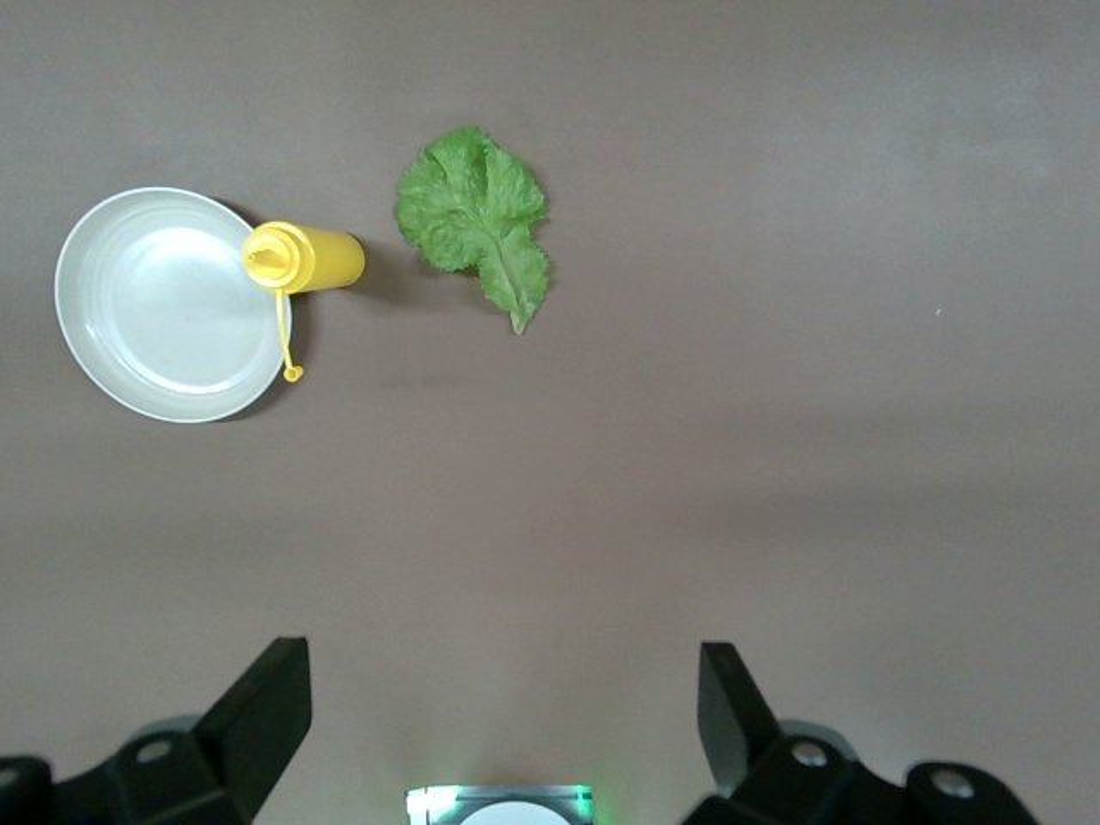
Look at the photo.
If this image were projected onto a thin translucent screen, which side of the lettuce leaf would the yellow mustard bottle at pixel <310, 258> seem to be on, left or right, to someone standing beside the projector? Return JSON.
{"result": "left"}
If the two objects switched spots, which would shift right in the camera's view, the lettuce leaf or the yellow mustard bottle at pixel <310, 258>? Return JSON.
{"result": "the yellow mustard bottle"}
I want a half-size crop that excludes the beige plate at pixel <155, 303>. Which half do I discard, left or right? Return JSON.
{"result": "left"}
